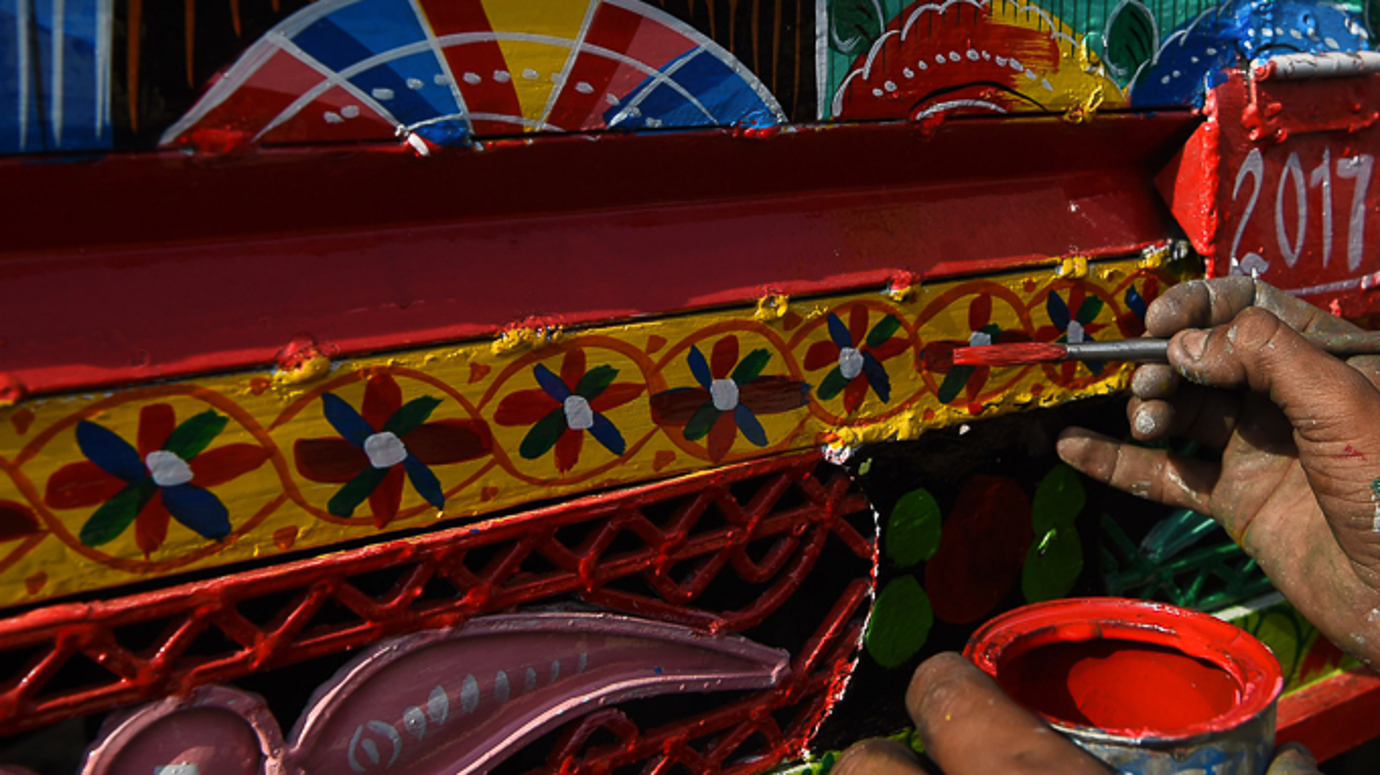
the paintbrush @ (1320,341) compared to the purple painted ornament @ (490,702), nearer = purple painted ornament
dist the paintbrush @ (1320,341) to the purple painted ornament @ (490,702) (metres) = 0.267
